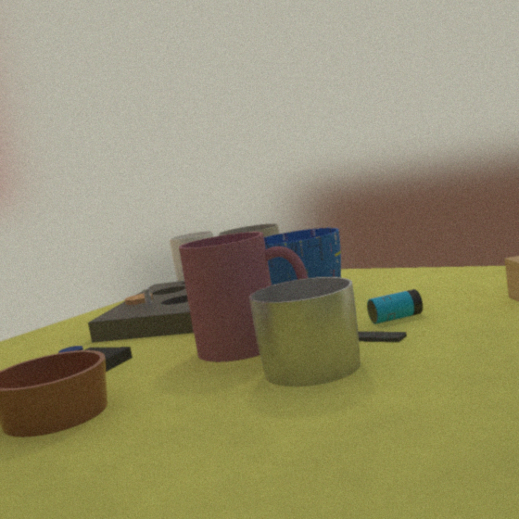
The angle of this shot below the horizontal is 8 deg.
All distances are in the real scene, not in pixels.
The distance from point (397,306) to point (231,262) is 18 centimeters.
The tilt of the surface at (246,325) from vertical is 0 deg.
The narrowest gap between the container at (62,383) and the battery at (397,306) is 27 centimeters.
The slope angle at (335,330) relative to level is 88 deg.
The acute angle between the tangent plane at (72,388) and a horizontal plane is 82 deg.
